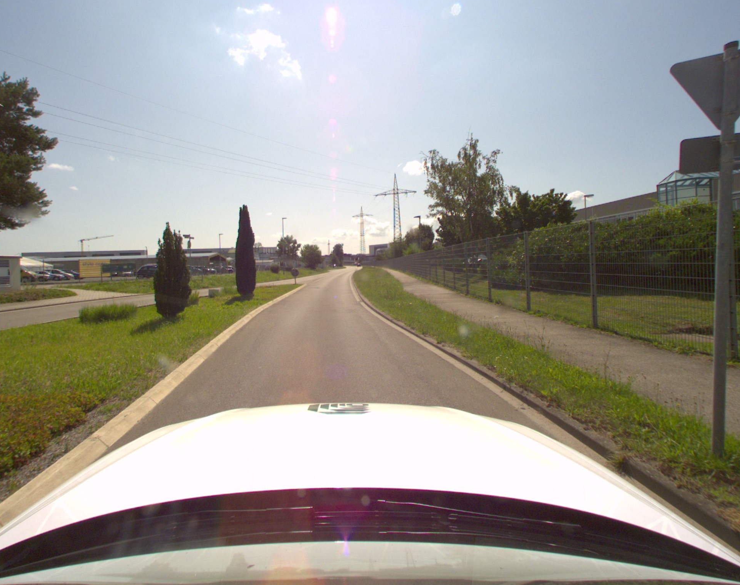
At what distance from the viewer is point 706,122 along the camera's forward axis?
2.63 m

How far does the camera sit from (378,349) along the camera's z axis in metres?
6.89

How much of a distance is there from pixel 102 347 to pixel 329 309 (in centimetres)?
721

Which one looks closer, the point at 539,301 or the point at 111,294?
the point at 539,301

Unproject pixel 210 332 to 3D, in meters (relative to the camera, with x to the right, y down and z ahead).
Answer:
(-3.69, 0.90, 8.34)

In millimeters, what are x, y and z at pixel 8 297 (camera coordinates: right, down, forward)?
(-15930, 273, 14914)

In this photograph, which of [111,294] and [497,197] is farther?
[497,197]

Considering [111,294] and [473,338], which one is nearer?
[473,338]

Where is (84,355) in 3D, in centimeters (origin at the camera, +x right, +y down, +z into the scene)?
(-487, 106, 597)

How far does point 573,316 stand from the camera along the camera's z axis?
8.91 m

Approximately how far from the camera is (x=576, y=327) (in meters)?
8.07

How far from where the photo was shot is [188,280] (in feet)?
33.4

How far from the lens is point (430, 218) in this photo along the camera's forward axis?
2701cm

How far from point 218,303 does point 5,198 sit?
963 cm

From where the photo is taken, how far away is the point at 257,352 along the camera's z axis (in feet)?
21.7

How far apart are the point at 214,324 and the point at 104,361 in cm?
358

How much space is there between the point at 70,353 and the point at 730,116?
27.8ft

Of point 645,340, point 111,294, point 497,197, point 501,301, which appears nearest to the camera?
point 645,340

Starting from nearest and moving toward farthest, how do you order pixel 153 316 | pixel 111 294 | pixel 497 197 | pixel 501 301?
pixel 153 316, pixel 501 301, pixel 111 294, pixel 497 197

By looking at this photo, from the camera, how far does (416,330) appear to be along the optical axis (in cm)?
809

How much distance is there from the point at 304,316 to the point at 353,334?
11.1 feet

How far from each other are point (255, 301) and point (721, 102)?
564 inches

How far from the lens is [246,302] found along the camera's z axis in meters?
14.4
